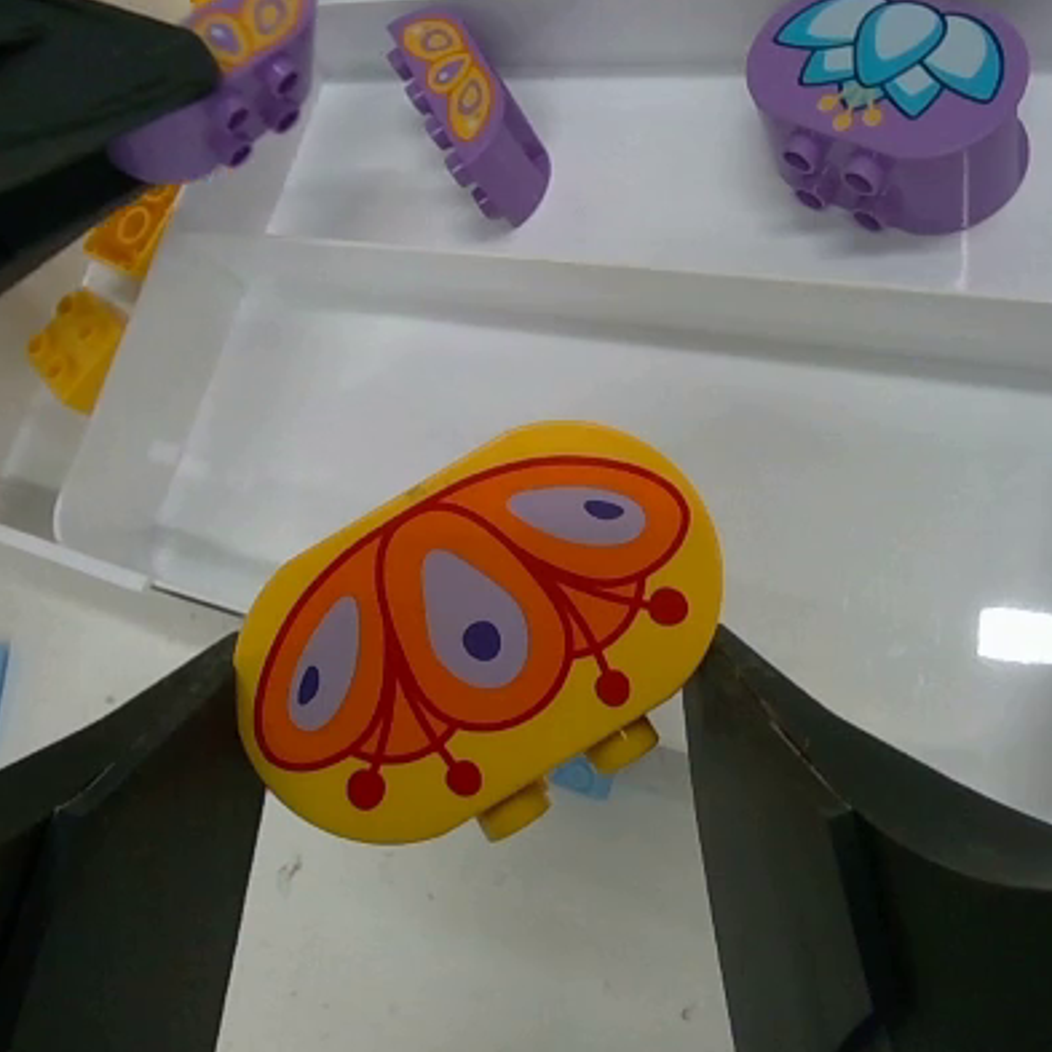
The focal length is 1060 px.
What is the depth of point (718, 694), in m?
0.125
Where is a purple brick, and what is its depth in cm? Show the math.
Position in the image: (882, 89)
Opposite edges: (761, 109), (1015, 109)
Apparent size = 1015 − 761 = 254 px
Physical size ≈ 5.4 cm
Depth = focal length × physical size ÷ apparent size = 1060 × 5.4 ÷ 254 = 22.5 cm
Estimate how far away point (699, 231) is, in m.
0.276
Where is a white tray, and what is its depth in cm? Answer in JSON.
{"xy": [914, 424], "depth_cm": 23.7}
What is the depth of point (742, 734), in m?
0.112
